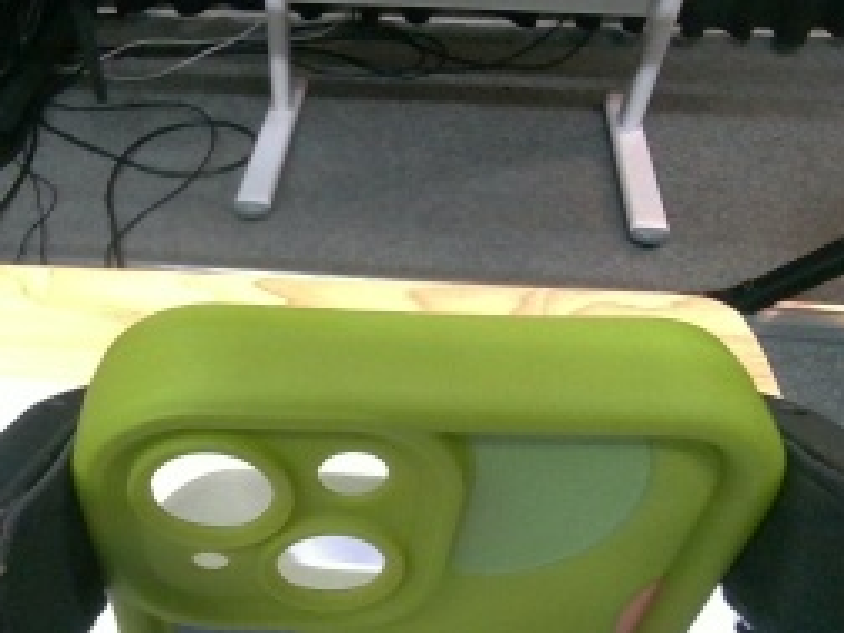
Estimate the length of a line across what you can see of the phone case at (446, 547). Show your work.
Real size ≈ 7.1 cm
Edge pixels: (98, 547), (738, 547)
Size in pixels = 738 − 98 = 640 px
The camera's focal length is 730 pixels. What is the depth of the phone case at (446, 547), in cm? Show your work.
Distance = focal length × real size ÷ size in pixels = 730 × 7.1 ÷ 640 = 8.1 cm
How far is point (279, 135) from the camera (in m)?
1.537
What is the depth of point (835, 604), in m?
0.072
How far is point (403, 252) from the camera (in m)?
1.378
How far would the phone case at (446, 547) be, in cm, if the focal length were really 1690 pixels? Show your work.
Distance = focal length × real size ÷ size in pixels = 1690 × 7.1 ÷ 640 = 18.7 cm
